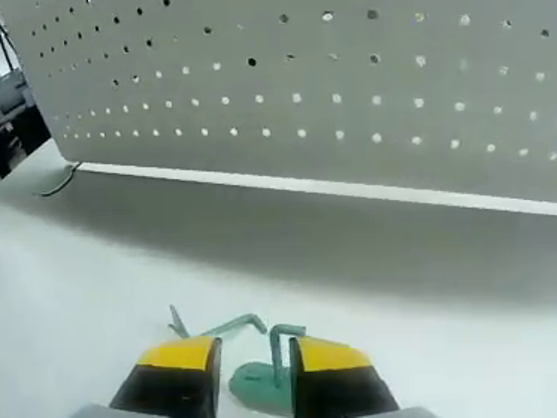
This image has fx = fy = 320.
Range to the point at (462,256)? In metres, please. From where the picture was taken, the point at (462,256) is about 0.173 m away.
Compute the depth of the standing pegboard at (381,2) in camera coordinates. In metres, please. In this image, the depth of the standing pegboard at (381,2) is roughly 0.133 m.
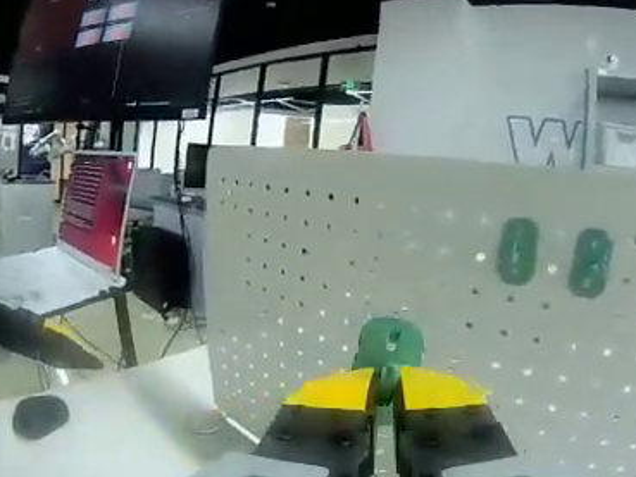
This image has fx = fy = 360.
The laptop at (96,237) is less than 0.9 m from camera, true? Yes
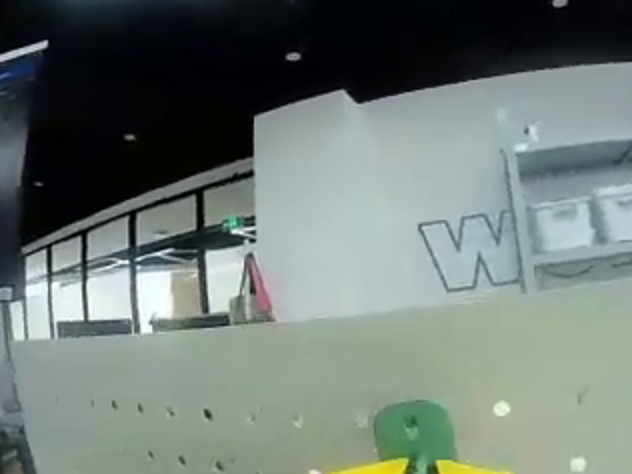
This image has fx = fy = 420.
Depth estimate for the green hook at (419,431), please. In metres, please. The green hook at (419,431) is at a depth of 0.131 m.
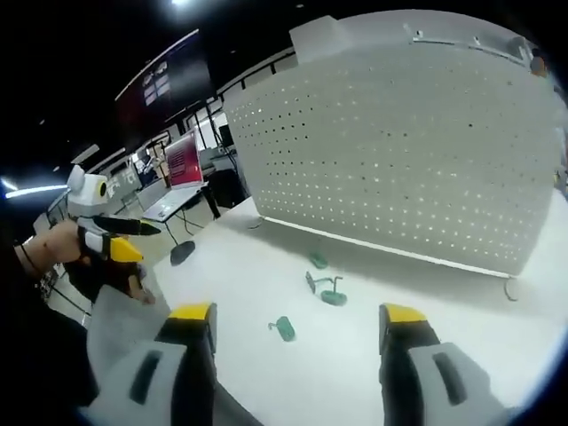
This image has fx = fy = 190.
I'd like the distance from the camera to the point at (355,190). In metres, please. The distance from the camera to the point at (355,190) comes out to 0.331 m.
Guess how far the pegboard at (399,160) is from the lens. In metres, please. From the lens, the pegboard at (399,160) is about 0.247 m away.
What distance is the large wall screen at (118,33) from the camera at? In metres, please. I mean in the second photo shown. The z-distance from the camera to the large wall screen at (118,33) is 0.534 m.
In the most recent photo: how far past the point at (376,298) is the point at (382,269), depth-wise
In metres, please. The point at (382,269) sits deeper in the scene than the point at (376,298), by 0.049 m.
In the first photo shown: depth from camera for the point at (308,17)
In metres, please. The point at (308,17) sits 0.152 m from the camera.
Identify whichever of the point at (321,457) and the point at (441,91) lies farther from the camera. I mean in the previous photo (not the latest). Of the two, the point at (321,457) and the point at (441,91), the farther is the point at (441,91).
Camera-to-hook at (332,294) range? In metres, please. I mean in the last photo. As far as I can tell, the hook at (332,294) is 0.298 m from the camera.
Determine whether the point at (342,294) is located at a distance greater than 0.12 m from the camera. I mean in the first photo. Yes
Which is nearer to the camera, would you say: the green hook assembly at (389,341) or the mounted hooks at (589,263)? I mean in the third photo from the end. Comparing the green hook assembly at (389,341) and the mounted hooks at (589,263), the smaller distance from the camera belongs to the green hook assembly.
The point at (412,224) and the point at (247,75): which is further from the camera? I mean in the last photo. Of the point at (412,224) and the point at (247,75), the one farther from the camera is the point at (247,75).
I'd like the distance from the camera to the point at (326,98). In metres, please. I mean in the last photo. Along the camera's viewing axis, the point at (326,98) is 0.263 m out.
